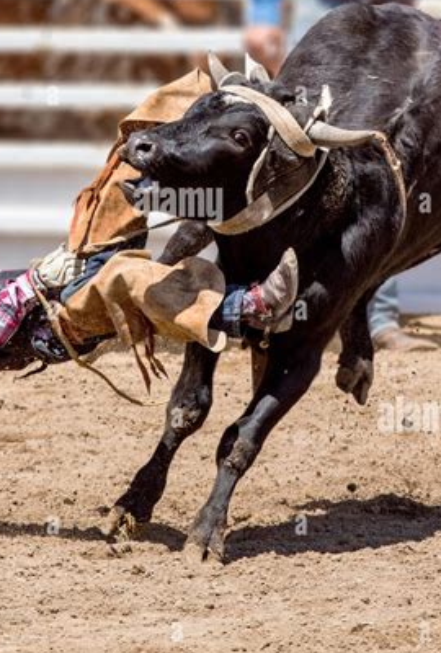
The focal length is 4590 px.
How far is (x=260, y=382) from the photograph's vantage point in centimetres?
1237

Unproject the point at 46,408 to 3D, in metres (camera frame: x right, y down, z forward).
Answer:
(-0.57, 0.27, 15.00)

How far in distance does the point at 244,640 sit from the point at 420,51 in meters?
3.08

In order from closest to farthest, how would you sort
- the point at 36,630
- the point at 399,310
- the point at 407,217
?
the point at 36,630
the point at 407,217
the point at 399,310

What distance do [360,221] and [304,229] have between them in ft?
1.06

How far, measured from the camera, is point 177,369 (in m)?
15.5

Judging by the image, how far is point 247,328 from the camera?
39.1 ft

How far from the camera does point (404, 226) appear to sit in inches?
505

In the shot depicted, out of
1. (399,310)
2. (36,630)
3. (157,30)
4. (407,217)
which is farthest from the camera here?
(157,30)

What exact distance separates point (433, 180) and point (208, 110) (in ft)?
6.20

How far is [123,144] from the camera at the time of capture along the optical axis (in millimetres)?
12093

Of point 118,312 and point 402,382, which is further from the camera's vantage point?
point 402,382

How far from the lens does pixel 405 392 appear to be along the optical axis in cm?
1503

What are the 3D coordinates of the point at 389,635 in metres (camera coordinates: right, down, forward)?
(0.40, 0.74, 11.00)

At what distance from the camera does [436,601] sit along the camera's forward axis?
1154 cm

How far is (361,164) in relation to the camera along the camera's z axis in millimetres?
12459

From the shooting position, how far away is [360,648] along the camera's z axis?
1083cm

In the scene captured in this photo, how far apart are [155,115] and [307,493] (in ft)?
5.97

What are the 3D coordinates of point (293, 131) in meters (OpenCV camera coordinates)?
(0.18, -0.49, 11.44)

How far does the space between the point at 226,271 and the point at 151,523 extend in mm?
1117

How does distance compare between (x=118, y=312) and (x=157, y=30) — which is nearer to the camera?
(x=118, y=312)

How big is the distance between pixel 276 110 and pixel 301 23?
582cm

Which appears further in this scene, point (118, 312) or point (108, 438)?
point (108, 438)
